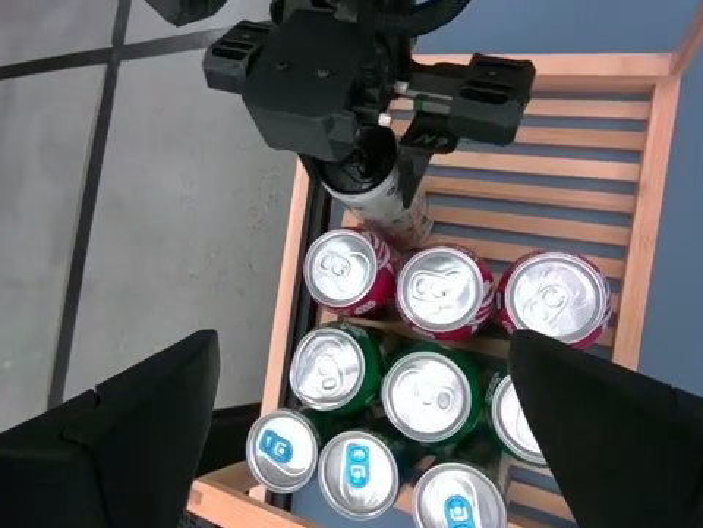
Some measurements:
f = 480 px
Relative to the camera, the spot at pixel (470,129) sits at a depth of 0.235 m.
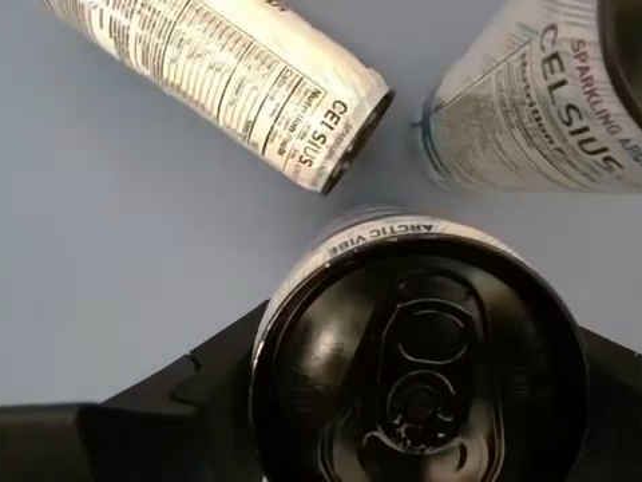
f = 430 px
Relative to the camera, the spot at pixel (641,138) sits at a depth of 0.063 m.
